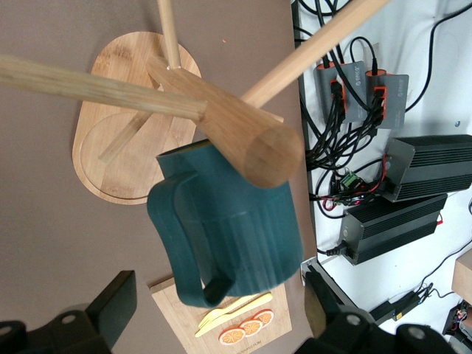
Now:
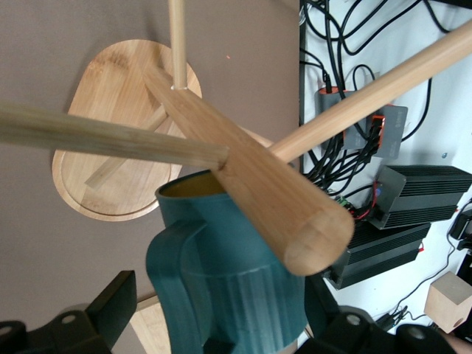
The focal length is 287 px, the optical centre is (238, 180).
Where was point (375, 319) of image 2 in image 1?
[397, 298]
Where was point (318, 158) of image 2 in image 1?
[321, 133]
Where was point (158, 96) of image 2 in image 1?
[157, 79]
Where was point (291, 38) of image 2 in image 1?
[284, 17]
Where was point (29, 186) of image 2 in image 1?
[54, 175]
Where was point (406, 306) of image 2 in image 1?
[432, 283]
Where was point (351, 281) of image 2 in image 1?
[368, 256]
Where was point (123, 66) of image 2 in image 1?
[127, 58]
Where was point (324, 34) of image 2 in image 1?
[315, 9]
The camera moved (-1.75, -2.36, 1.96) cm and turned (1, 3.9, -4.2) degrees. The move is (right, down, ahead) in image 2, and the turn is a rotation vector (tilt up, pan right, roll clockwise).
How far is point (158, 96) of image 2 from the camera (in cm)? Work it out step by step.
In image 1: (157, 79)
Lens distortion: small
Corrected for the turn = (157, 79) rotated by (-1, -3.9, 4.2) degrees = (144, 76)
Parallax in y = 76 - 96 = -20 px
Pixels from centre = 76 - 180 = -104 px
Depth = (focal length * move down - pixels from centre * move ahead) / parallax = (287 * (-2.36) - (-104) * 1.96) / (-20) = (-677.32 - (-203.84)) / (-20) = -473.48 / (-20) = 23.7 cm
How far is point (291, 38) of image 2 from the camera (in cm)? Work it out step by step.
In image 1: (284, 17)
Lens distortion: small
Corrected for the turn = (284, 17) rotated by (-1, -3.9, 4.2) degrees = (275, 28)
Parallax in x = 275 - 291 = -16 px
Pixels from centre = 275 - 238 = 37 px
Depth = (focal length * move right - pixels from centre * move ahead) / parallax = (287 * (-1.75) - 37 * 1.96) / (-16) = (-502.25 - 72.52) / (-16) = -574.77 / (-16) = 35.9 cm
